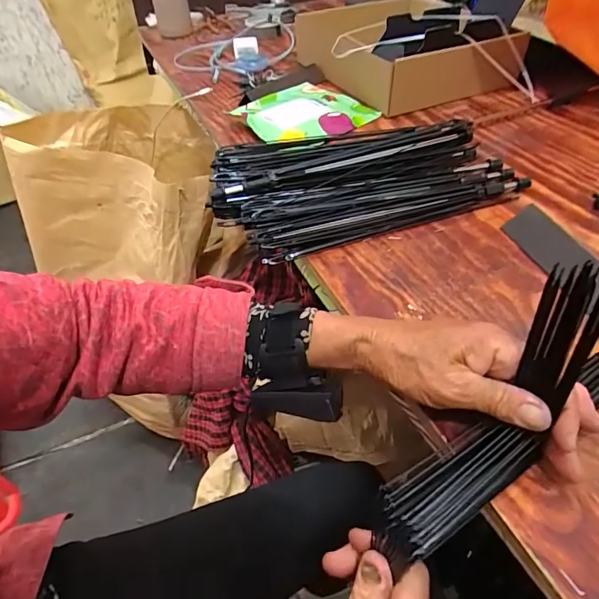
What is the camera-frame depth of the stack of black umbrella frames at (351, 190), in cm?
51.3
